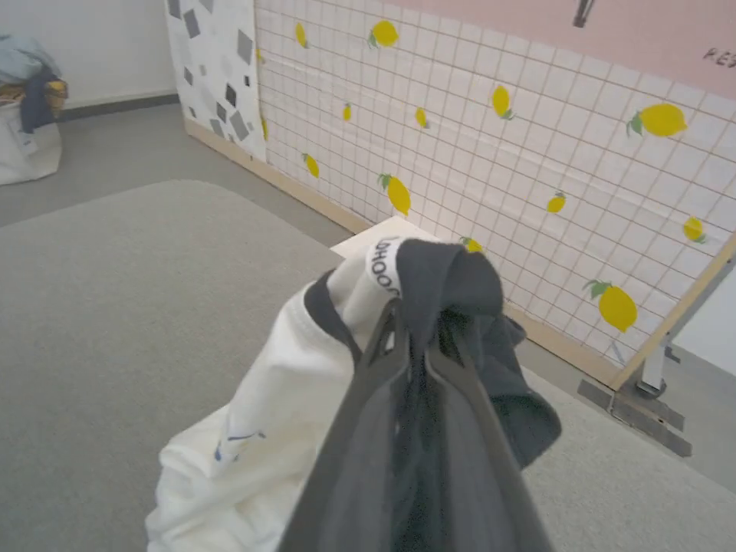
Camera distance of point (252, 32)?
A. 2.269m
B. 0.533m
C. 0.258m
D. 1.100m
D.
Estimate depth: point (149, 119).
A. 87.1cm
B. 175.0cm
B.
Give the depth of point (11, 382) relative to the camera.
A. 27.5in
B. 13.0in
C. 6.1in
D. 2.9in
B.
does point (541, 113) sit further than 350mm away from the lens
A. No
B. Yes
B.
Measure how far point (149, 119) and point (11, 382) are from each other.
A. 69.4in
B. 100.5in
A.
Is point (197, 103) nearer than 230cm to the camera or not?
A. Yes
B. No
A.
